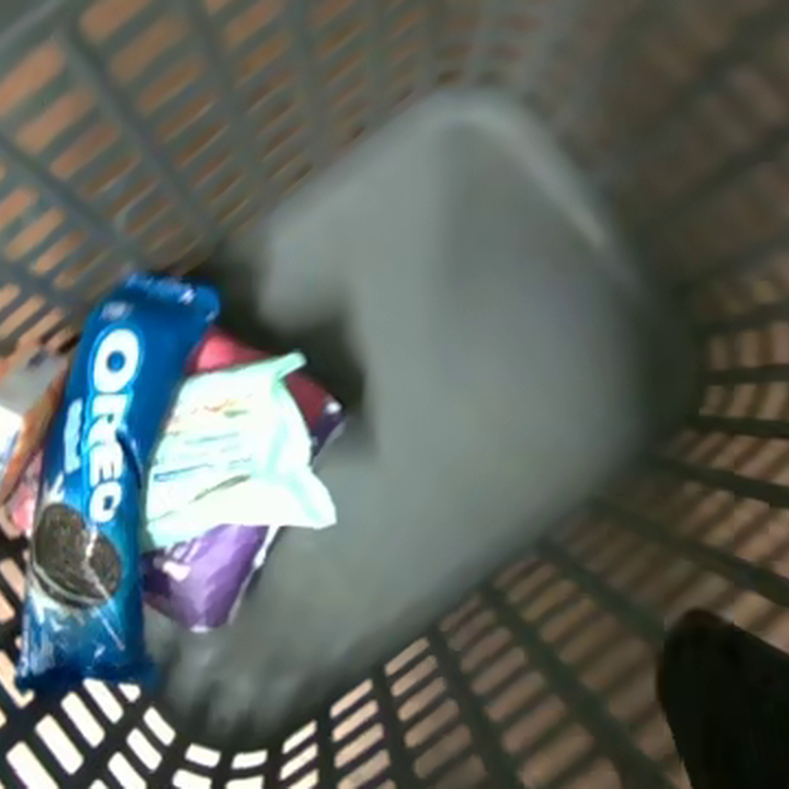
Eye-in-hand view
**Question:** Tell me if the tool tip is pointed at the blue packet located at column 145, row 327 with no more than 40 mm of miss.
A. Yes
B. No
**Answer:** B. No

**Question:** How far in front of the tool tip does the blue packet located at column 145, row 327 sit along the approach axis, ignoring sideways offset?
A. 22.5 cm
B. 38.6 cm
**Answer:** A. 22.5 cm

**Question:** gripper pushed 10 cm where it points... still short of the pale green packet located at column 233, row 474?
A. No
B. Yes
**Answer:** B. Yes

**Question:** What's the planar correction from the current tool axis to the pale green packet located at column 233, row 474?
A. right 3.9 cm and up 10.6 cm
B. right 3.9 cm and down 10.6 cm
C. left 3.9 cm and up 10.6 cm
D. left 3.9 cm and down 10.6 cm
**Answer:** D. left 3.9 cm and down 10.6 cm

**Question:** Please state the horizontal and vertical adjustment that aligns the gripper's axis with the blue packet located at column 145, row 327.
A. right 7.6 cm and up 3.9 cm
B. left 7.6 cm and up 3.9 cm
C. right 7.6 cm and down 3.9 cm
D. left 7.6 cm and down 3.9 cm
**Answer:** D. left 7.6 cm and down 3.9 cm

